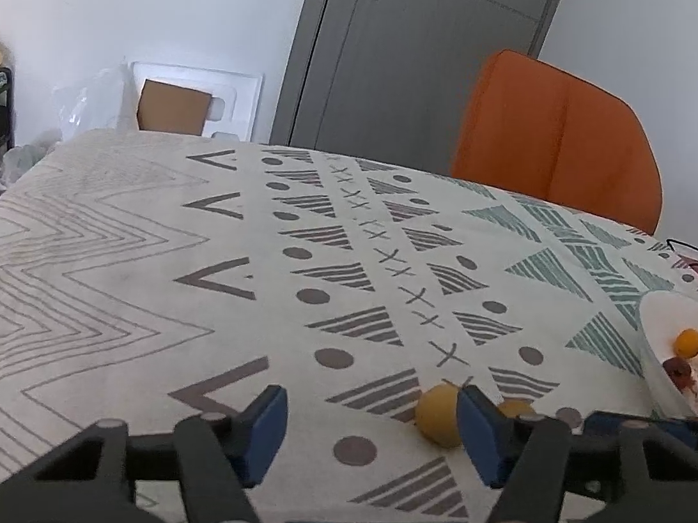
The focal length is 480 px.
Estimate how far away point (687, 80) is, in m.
0.971
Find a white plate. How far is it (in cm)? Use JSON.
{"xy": [665, 313], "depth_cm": 32.2}
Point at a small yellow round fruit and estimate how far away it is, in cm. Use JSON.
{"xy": [438, 405], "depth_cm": 19.4}
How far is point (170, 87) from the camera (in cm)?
136.0
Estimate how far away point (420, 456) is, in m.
0.193
